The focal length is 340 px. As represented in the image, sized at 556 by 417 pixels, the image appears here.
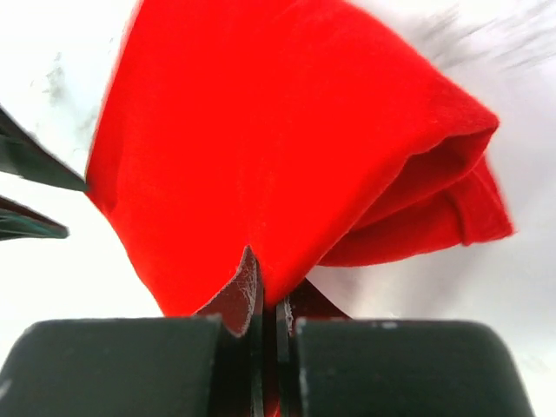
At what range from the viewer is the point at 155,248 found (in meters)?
0.25

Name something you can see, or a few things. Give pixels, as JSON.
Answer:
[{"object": "red cloth", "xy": [287, 140]}]

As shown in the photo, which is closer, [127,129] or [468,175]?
[468,175]

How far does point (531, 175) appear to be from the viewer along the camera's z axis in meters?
0.16

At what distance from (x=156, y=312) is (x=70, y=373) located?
27.1cm

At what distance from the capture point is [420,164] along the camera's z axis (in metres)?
0.15

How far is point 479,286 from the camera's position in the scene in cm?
17.2

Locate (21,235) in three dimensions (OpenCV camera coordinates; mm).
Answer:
(-187, 19, 246)

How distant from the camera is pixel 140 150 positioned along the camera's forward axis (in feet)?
0.82

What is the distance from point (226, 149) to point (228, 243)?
5.8 centimetres

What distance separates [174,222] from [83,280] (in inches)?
6.00

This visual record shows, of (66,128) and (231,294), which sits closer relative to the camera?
(231,294)

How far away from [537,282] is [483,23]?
0.417ft

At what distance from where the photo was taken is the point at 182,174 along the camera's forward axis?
0.23 m

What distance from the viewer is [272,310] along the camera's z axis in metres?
0.08

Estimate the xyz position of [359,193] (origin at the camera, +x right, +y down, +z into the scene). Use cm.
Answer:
(2.8, -0.5, 11.6)

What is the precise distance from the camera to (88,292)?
321 millimetres

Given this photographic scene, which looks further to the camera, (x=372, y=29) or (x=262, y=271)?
(x=372, y=29)
